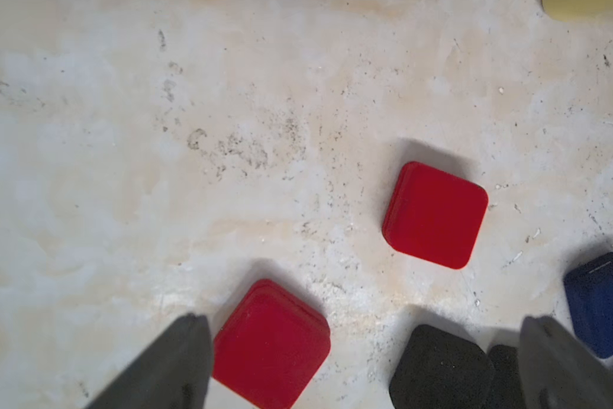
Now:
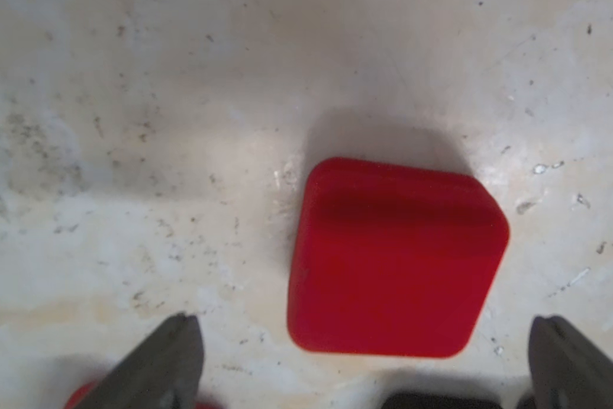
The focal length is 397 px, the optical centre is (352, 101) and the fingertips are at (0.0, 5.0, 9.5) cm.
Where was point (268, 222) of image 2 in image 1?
[376, 192]
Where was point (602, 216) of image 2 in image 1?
[527, 219]
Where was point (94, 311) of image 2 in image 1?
[281, 231]
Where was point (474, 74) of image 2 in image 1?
[471, 135]
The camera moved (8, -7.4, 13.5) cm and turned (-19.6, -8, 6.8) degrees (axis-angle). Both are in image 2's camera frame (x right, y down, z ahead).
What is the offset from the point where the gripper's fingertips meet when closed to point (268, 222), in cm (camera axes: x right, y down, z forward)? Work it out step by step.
Match in image 1: (376, 192)
Lens distortion: small
Corrected for the turn = (376, 192) rotated by (19.6, 8, -6.8) degrees = (435, 48)
Disparity in y = 48 - 222 = -174 px
Pixels from centre = 48 - 101 = -53 px
Depth = (focal length · move down - pixels from centre · move ahead) / disparity = (397 · (-7.4) - (-53) · 13.5) / (-174) = (-2937.8 - (-715.5)) / (-174) = -2222.3 / (-174) = 12.8 cm
Right of the camera ≈ -2.7 cm
Down from the camera ≈ 3.6 cm
Offset = (right, down, depth) - fingertips = (-2.7, 3.6, 12.8) - (0.0, 5.0, 9.5) = (-2.7, -1.4, 3.3) cm
Would closing now pinch that exact spot? no
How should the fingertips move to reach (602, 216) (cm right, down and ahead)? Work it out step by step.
Match in image 1: (527, 219)
Lens distortion: small
Corrected for the turn = (527, 219) rotated by (19.6, 8, -6.8) degrees = (596, 58)
Disparity in y = 58 - 216 = -158 px
Pixels from centre = 58 - 101 = -43 px
Depth = (focal length · move down - pixels from centre · move ahead) / disparity = (397 · (-7.4) - (-43) · 13.5) / (-158) = (-2937.8 - (-580.5)) / (-158) = -2357.3 / (-158) = 14.9 cm
Right of the camera ≈ 9.4 cm
Down from the camera ≈ 4.0 cm
Offset = (right, down, depth) - fingertips = (9.4, 4.0, 14.9) - (0.0, 5.0, 9.5) = (9.4, -1.0, 5.4) cm
Would closing now pinch that exact spot? no
